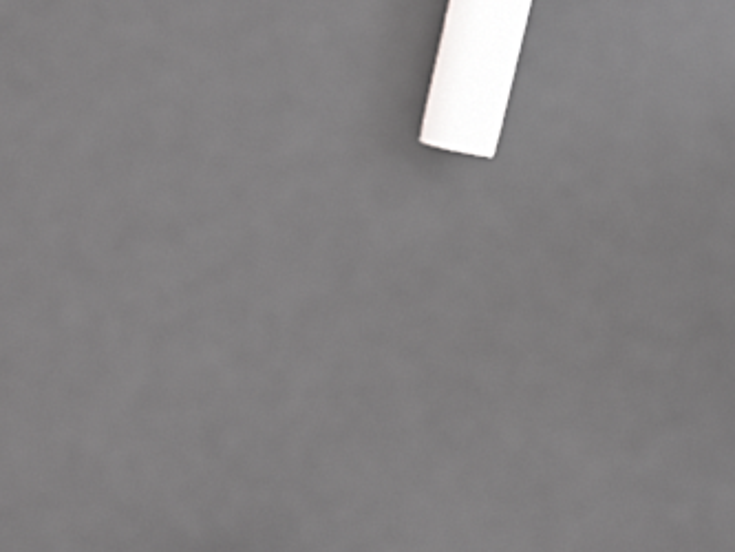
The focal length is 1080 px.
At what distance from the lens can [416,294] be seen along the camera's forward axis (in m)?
0.26

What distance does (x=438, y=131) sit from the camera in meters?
0.24

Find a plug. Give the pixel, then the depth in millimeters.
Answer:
(486, 16), 235 millimeters

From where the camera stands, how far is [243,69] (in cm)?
23.8

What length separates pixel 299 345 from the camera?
25.5 cm

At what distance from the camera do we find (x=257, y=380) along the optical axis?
255 mm
